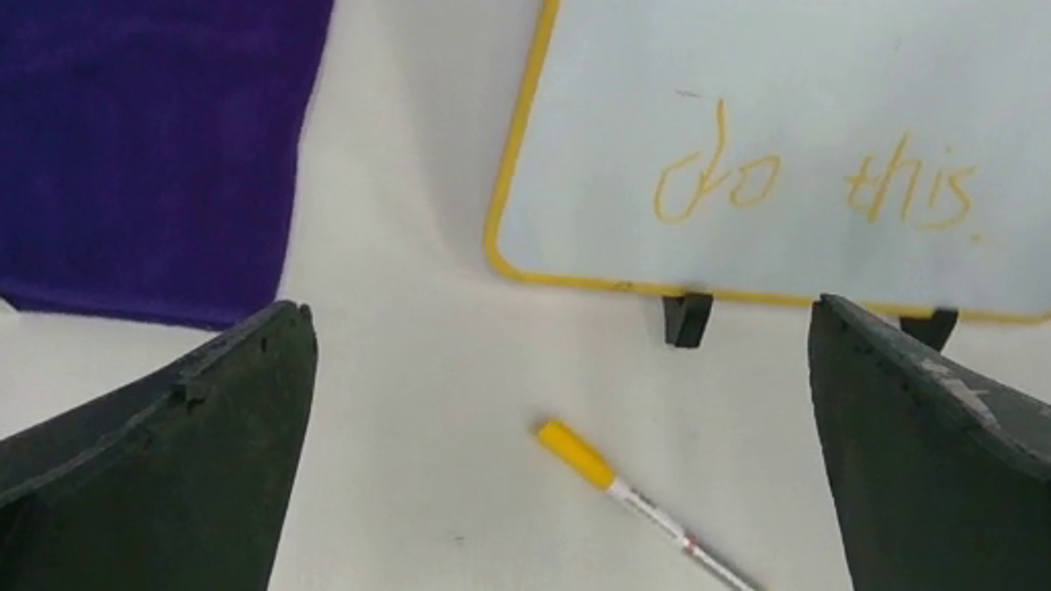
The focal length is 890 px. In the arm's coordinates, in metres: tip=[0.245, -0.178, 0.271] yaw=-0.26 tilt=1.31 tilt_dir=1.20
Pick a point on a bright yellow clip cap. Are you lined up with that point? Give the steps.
Bright yellow clip cap: pixel (559, 438)
Going straight down, the gripper lands at: (334, 487)
Offset right in the picture ≈ 0.097 m
Offset up in the picture ≈ 0.024 m
Picture right, in the arm's axes = (cos(yaw), sin(yaw)) = (cos(-0.26), sin(-0.26)) = (0.966, -0.257)
Picture up, in the arm's axes = (-sin(yaw), cos(yaw)) = (0.257, 0.966)
Move = offset right × picture right + offset up × picture up = 0.097 × (0.966, -0.257) + 0.024 × (0.257, 0.966) = (0.100, -0.002) m
Target = tip + move = (0.245, -0.178) + (0.100, -0.002) = (0.345, -0.180) m
Length of the move = √(0.100² + (-0.002)²) = 0.100 m
Lined up (within 0.02 m)? 0.100 ≥ 0.02, so no
